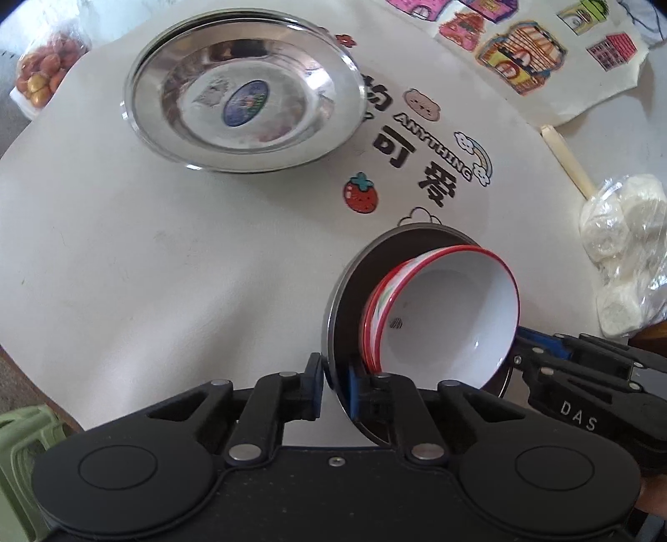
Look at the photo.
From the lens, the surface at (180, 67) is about 15.6 cm away.
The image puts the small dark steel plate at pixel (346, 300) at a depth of 13.8 cm.
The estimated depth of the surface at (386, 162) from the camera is 21.9 cm.
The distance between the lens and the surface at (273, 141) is 17.8 cm.
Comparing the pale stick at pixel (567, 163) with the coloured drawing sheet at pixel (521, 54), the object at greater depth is the pale stick.
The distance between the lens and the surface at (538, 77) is 24.6 cm.
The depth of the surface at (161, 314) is 15.6 cm.
